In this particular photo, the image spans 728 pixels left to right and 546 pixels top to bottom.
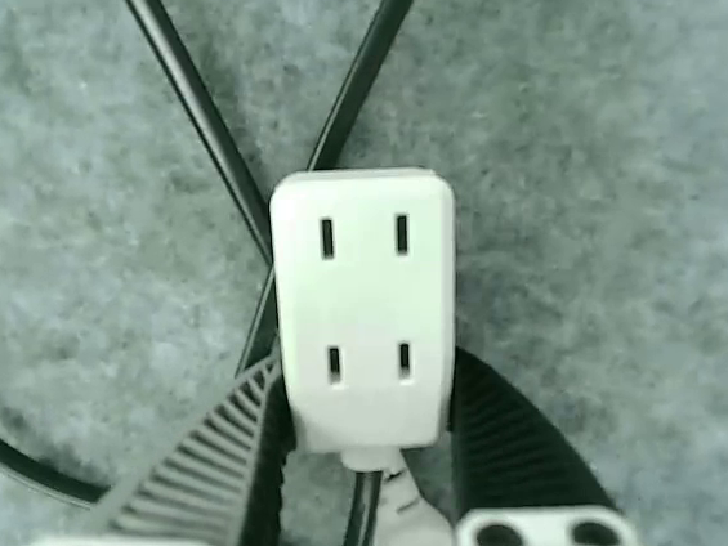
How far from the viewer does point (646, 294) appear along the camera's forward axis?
0.118 meters

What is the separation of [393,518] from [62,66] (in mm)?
107

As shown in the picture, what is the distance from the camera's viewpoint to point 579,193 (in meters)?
0.111

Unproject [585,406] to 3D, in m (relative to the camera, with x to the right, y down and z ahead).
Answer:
(0.046, 0.028, 0.124)

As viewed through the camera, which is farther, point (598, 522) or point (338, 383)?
point (338, 383)

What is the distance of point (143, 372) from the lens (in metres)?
0.116

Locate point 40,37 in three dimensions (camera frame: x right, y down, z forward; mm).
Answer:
(-55, -40, 100)

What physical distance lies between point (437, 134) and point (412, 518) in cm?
7.8

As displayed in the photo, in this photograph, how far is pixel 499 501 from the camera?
0.080m

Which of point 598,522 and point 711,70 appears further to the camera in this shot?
point 711,70

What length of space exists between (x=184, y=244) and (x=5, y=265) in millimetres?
33

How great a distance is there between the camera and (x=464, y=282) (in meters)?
0.115

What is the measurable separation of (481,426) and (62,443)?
8.3 centimetres

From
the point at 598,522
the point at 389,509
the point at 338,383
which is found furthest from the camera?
the point at 389,509

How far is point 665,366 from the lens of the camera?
4.78 inches

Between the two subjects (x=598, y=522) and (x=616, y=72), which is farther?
(x=616, y=72)

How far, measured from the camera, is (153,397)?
117 mm

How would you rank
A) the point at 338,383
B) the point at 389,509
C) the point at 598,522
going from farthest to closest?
the point at 389,509 > the point at 338,383 > the point at 598,522

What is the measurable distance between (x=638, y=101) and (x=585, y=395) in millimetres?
59

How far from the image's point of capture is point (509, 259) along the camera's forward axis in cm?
11.4

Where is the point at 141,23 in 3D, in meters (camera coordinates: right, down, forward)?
(-0.036, -0.040, 0.094)

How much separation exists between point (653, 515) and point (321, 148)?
108mm

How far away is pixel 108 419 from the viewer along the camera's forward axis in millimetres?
118
